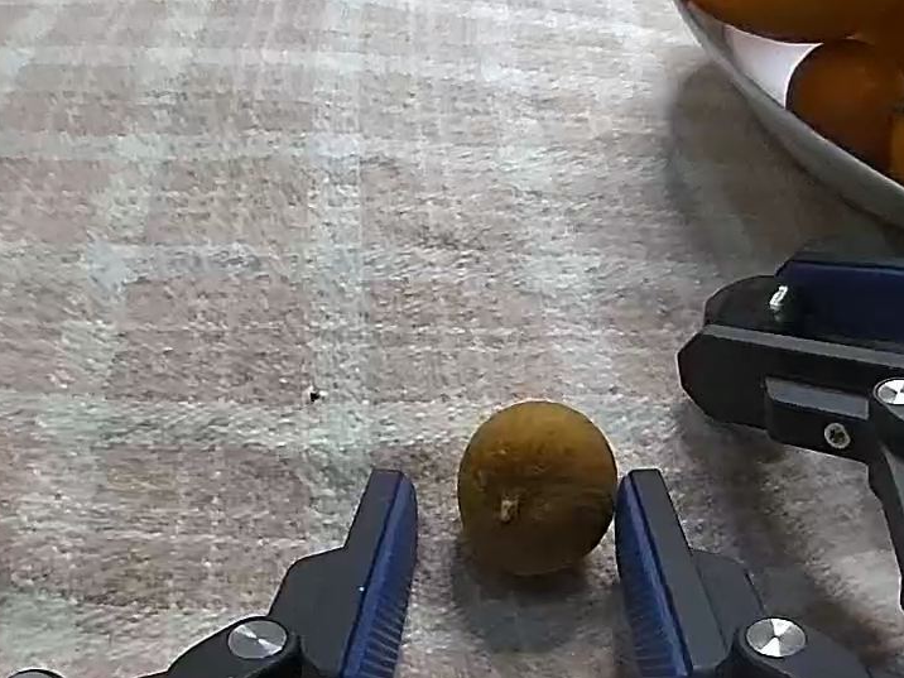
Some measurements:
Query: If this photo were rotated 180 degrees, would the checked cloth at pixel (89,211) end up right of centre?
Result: yes
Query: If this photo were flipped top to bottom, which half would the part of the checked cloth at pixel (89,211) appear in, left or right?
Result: left
